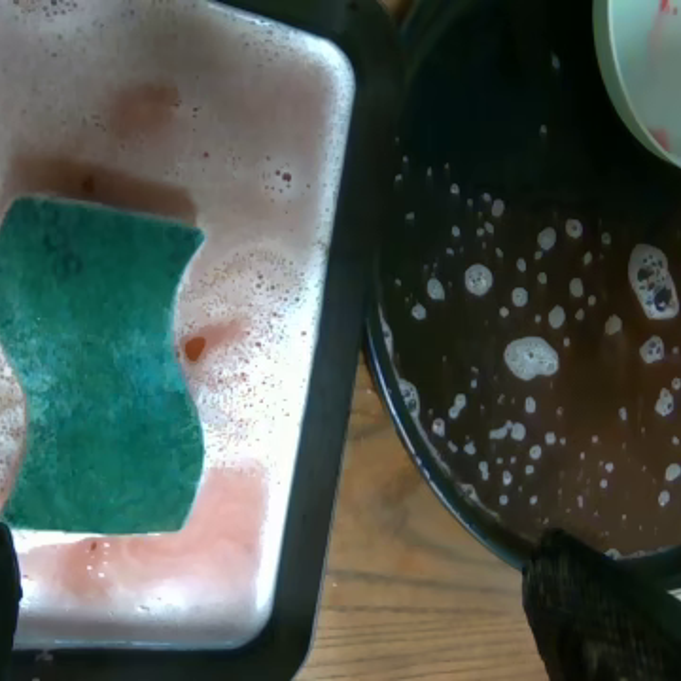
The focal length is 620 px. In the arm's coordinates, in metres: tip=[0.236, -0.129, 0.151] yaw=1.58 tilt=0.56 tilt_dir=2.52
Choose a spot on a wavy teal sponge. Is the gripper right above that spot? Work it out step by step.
Wavy teal sponge: pixel (99, 369)
Where the gripper would land: (140, 428)
Gap right in the image ~ -0.015 m
Gap up in the image ~ 0.021 m
Image right, in the arm's axes = (cos(yaw), sin(yaw)) = (cos(1.58), sin(1.58)) = (-0.009, 1.000)
Image up, in the arm's axes = (-sin(yaw), cos(yaw)) = (-1.000, -0.009)
Move = gap right * image right + gap up * image up = -0.015 * (-0.009, 1.000) + 0.021 * (-1.000, -0.009) = (-0.021, -0.015) m
Target = tip + move = (0.236, -0.129) + (-0.021, -0.015) = (0.215, -0.144) m
Length of the move = sqrt((-0.021)**2 + (-0.015)**2) = 0.026 m
Lined up (within 0.02 m)? 0.026 >= 0.02, so no
